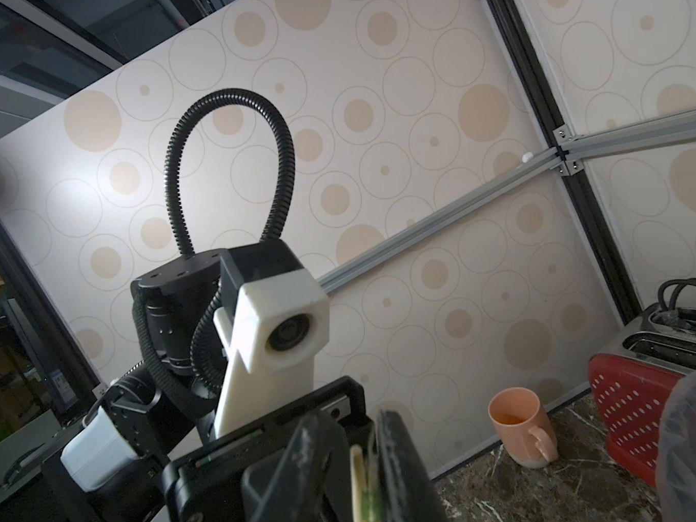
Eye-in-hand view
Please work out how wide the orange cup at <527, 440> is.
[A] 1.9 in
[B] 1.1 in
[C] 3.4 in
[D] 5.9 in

[C] 3.4 in

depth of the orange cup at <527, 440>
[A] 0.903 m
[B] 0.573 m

[B] 0.573 m

